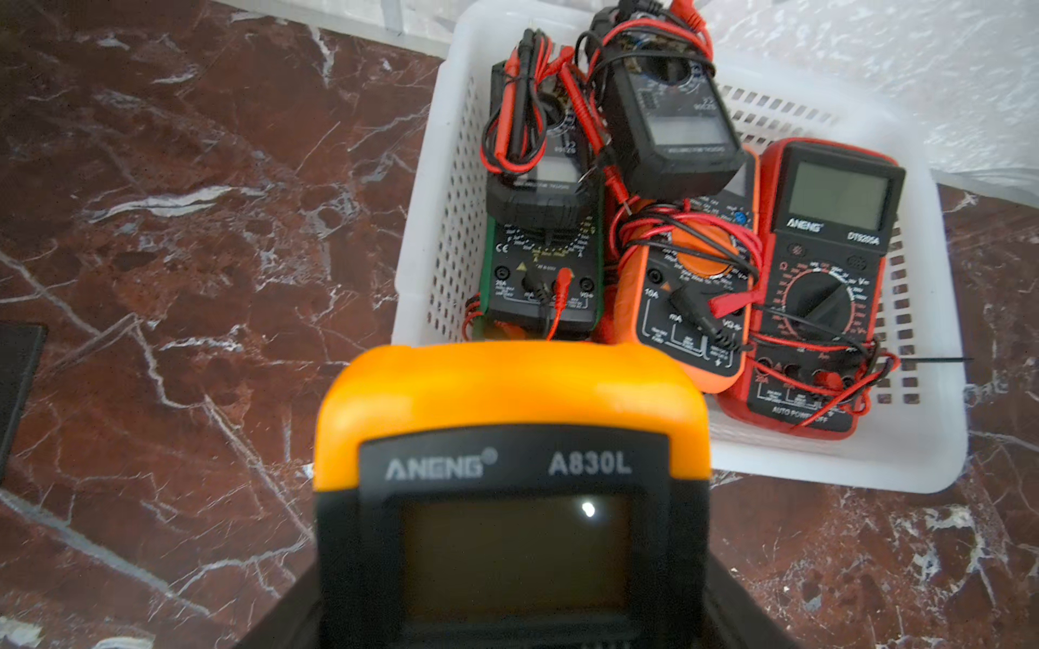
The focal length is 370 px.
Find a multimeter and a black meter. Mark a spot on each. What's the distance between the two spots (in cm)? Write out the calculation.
Multimeter: at (514, 465), depth ≈ 5.9 cm
Black meter: at (676, 147), depth ≈ 19.2 cm
Offset across the image ≈ 13.7 cm
Depth offset = 19.2 − 5.9 = 13.3 cm
Distance = √(offset across the image² + depth offset²) = √(13.7² + 13.3²) = 19.1 cm
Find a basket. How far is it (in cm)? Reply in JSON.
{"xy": [903, 451], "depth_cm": 22.7}
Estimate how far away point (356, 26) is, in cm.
36.1
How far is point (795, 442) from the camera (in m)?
0.231
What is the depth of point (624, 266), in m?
0.225
